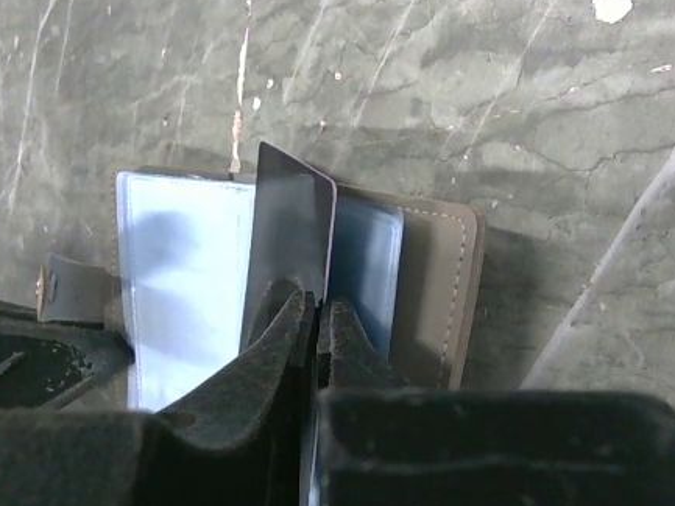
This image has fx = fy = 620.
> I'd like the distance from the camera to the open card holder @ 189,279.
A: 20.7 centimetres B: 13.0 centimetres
A
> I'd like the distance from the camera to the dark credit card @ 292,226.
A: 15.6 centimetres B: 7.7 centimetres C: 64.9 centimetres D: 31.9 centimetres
A
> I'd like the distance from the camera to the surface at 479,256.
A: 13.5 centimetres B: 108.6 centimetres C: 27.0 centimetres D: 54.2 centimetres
A
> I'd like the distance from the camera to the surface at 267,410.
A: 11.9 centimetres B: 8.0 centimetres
B
